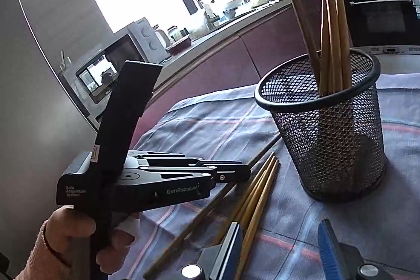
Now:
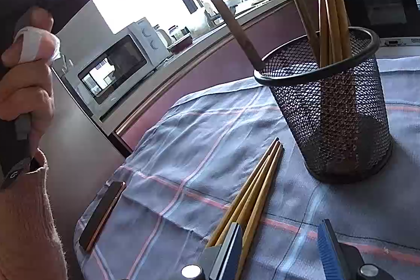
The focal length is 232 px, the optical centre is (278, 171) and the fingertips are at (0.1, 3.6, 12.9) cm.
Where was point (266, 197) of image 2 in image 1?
[262, 212]
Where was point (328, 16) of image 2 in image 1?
[330, 36]
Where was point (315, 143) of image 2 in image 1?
[310, 162]
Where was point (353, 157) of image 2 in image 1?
[348, 178]
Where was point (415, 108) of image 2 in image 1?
[411, 128]
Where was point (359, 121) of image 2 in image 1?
[355, 144]
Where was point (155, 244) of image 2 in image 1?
[151, 252]
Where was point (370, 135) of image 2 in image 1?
[365, 158]
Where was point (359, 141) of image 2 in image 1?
[354, 163]
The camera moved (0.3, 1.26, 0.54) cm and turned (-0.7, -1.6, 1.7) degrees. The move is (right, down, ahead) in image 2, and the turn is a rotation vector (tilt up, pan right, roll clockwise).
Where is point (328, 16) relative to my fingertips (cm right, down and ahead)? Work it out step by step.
Same point in image 1: (330, 36)
Lens distortion: too large to triangulate
Depth by eye ≈ 14.5 cm
Right of the camera ≈ 3.8 cm
Down from the camera ≈ -11.9 cm
From the fingertips = (right, down, depth) − fingertips = (3.8, -11.9, 14.5) − (0.1, 3.6, 12.9) = (3.7, -15.5, 1.6) cm
Between the fingers? no
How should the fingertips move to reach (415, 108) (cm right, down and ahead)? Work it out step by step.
Same point in image 1: (411, 128)
Lens distortion: too large to triangulate
Depth by eye ≈ 19.8 cm
Right of the camera ≈ 13.9 cm
Down from the camera ≈ -6.4 cm
From the fingertips = (right, down, depth) − fingertips = (13.9, -6.4, 19.8) − (0.1, 3.6, 12.9) = (13.8, -10.0, 6.9) cm
Between the fingers? no
